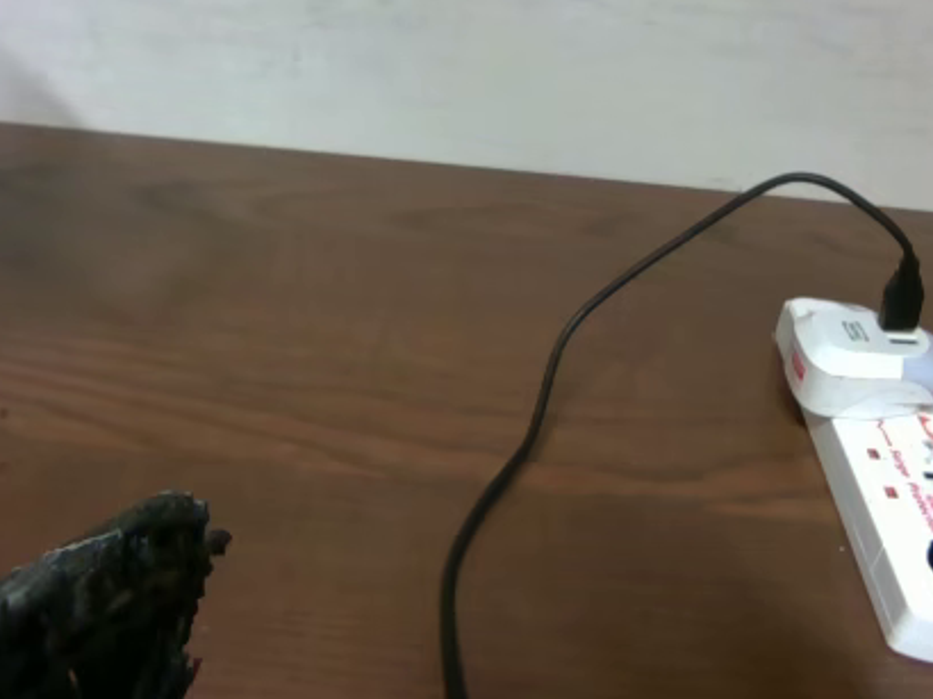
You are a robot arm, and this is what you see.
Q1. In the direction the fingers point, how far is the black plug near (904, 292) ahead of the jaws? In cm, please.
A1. 25.9 centimetres

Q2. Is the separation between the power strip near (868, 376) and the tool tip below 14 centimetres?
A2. nope

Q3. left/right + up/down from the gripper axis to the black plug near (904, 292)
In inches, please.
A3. right by 6.8 inches, then down by 3.3 inches

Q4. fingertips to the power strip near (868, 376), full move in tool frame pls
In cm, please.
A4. right by 14.4 centimetres, then down by 10.8 centimetres, then forward by 22.0 centimetres

